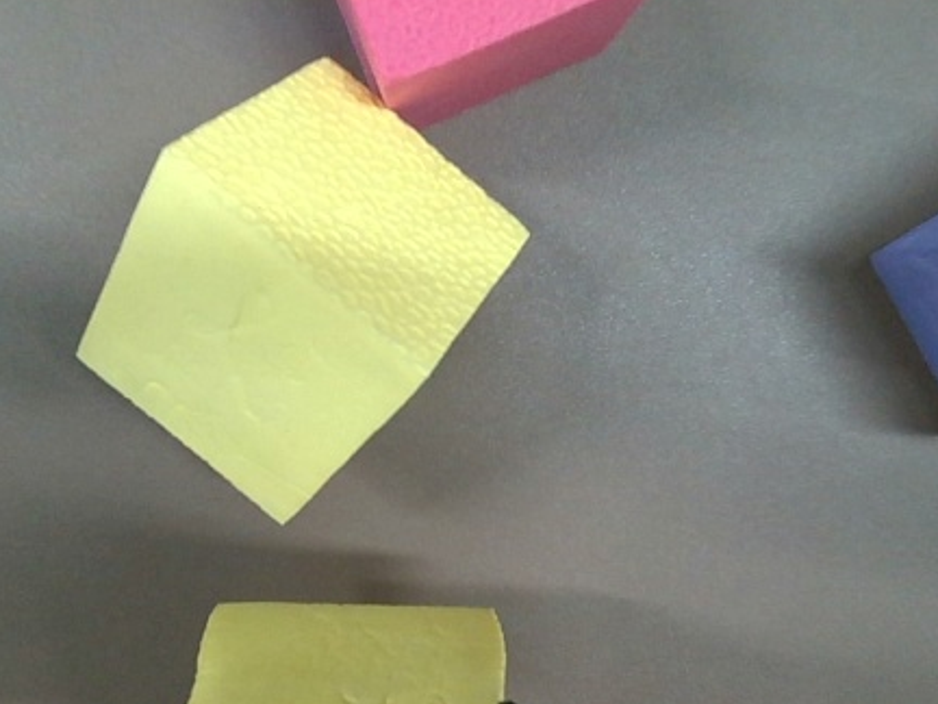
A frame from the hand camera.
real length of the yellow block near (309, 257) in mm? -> About 83 mm.
